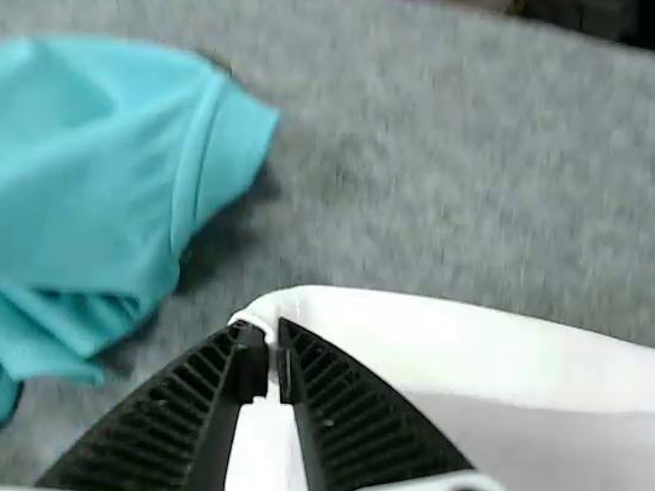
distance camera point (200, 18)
Its depth is about 28.8 centimetres.
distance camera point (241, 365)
Its depth is about 11.7 centimetres.
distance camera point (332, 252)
Its depth is about 23.8 centimetres.
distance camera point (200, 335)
Its depth is about 22.4 centimetres.
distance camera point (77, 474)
Its depth is about 7.9 centimetres.
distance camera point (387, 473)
Its depth is about 8.3 centimetres.
